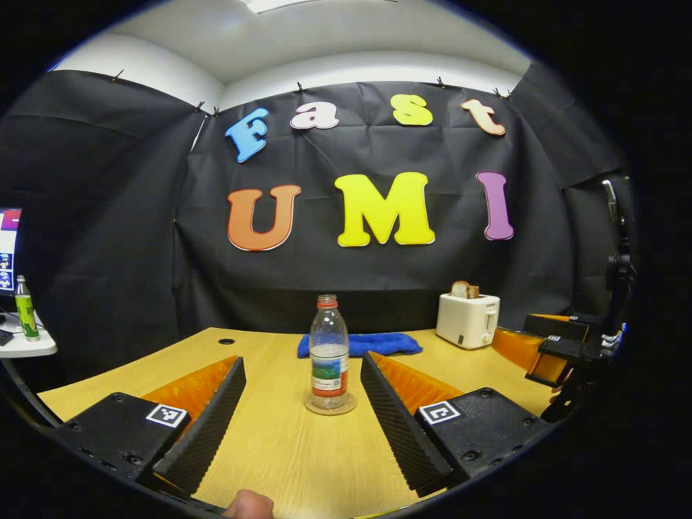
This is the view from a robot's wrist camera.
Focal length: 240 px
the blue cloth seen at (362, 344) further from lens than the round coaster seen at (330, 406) Yes.
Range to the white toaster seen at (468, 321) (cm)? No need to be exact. Approx. 55 cm.
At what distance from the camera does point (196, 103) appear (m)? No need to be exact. Approx. 0.86 m.
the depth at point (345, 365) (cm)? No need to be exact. Approx. 32 cm.
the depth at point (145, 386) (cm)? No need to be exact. Approx. 25 cm.
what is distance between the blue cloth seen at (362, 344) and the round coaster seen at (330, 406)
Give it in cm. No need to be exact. Approx. 31 cm.
